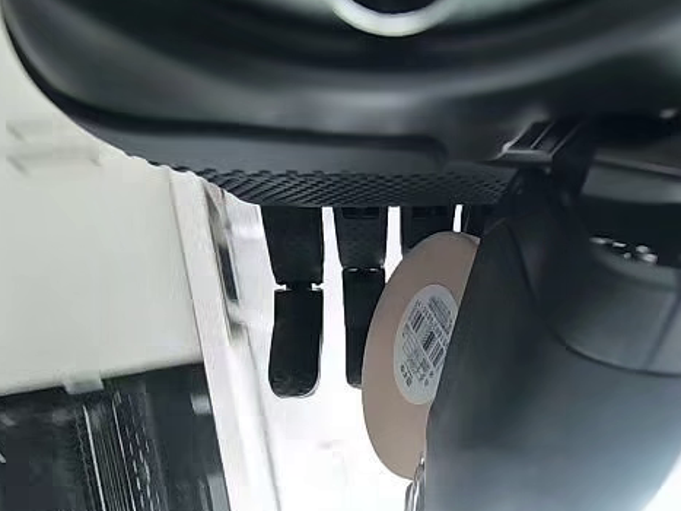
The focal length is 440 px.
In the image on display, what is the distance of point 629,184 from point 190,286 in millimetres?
819

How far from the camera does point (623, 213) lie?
0.195ft

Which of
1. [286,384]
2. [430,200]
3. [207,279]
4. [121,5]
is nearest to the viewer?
[121,5]

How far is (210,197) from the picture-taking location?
80.9 centimetres

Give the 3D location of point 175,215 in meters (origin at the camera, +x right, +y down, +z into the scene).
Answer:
(-0.286, -0.068, 0.837)

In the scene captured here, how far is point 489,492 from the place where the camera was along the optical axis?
0.254ft

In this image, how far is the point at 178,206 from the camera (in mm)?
831

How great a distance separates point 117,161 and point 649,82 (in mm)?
900

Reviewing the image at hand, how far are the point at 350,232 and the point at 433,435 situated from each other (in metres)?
0.086

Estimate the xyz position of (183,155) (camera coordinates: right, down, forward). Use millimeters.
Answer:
(-25, -16, 77)

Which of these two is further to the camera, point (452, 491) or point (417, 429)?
point (417, 429)

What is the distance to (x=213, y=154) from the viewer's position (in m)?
0.074

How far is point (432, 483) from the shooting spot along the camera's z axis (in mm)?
88

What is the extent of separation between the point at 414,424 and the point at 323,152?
8.9 centimetres

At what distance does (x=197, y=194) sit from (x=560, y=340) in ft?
2.694

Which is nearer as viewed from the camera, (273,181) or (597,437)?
(597,437)

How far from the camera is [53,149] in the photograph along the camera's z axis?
0.828 metres

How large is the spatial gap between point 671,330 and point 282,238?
123 mm

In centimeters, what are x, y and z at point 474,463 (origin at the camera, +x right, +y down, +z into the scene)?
(2.5, 4.0, 7.9)

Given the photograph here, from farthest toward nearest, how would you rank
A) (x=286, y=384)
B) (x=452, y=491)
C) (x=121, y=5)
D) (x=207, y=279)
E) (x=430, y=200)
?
1. (x=207, y=279)
2. (x=286, y=384)
3. (x=430, y=200)
4. (x=452, y=491)
5. (x=121, y=5)

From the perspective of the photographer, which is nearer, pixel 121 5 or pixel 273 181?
pixel 121 5

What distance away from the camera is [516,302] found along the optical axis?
68 mm

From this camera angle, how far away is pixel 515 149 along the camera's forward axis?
2.57 inches
